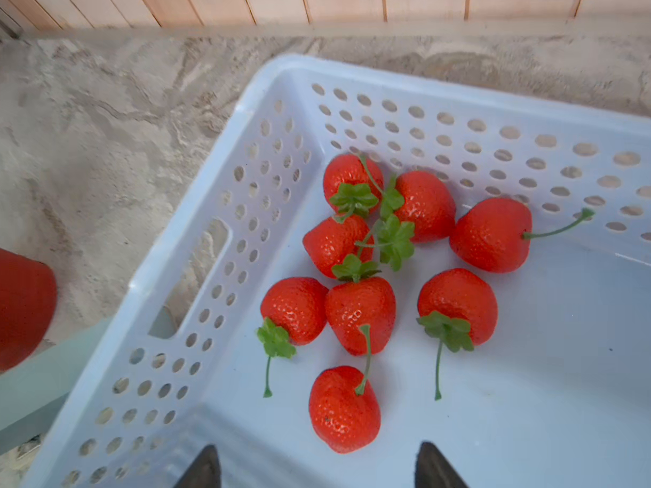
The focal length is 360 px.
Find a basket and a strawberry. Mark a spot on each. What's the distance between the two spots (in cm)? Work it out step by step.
Basket: pixel (642, 427), depth: about 16.9 cm
Strawberry: pixel (294, 300), depth: about 20.4 cm
Offset across the image: about 17.6 cm
Depth offset = 20.4 - 16.9 = 3.5 cm
Straight-line distance = sqrt(offset across the image^2 + depth offset^2) = sqrt(17.6^2 + 3.5^2) = 17.9 cm
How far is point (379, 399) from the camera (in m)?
0.21
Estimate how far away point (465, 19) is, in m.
0.30
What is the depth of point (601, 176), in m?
0.17
